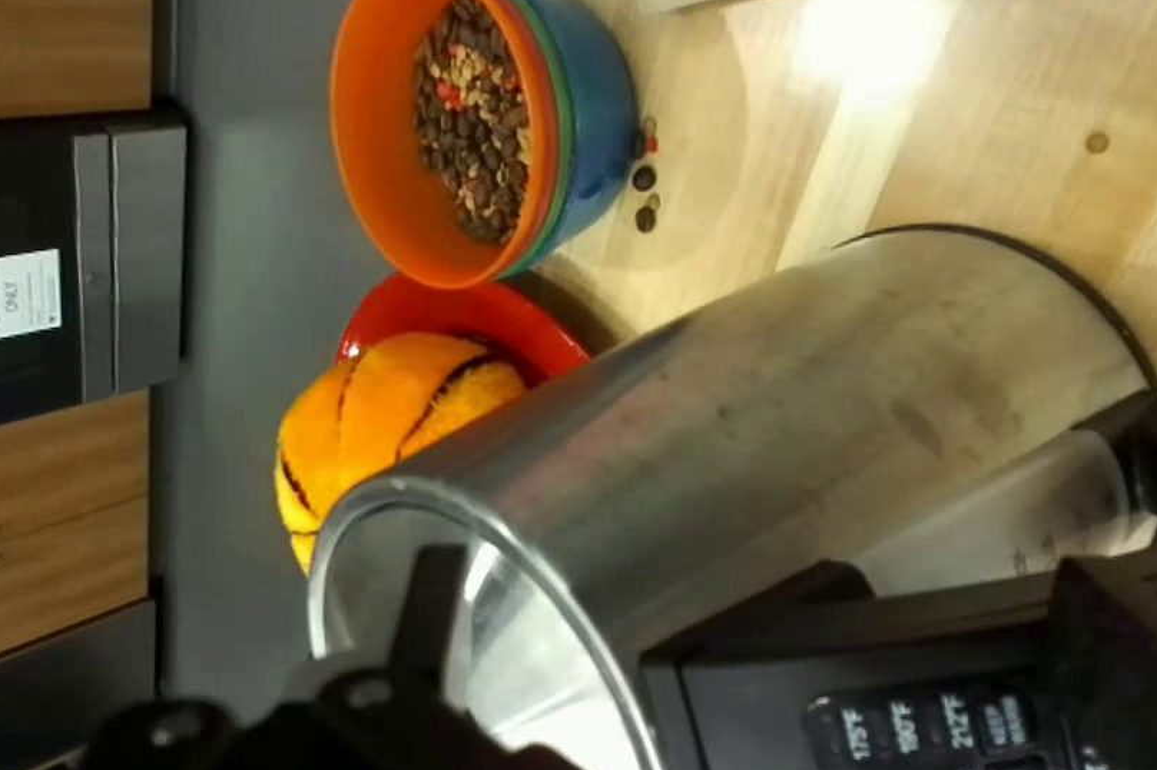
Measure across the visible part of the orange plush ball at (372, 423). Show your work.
True size: about 12.0 cm
Edges: (277, 502), (473, 342)
Size in the image = sqrt((473 - 277)^2 + (502 - 342)^2) = 253 px
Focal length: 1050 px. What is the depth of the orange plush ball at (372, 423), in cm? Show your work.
Distance = focal length * true size / size in the image = 1050 * 12.0 / 253 = 49.8 cm
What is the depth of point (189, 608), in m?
3.833
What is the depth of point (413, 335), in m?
0.491
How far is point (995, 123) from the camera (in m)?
0.332
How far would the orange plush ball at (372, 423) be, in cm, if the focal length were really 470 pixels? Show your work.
Distance = focal length * true size / size in the image = 470 * 12.0 / 253 = 22.3 cm
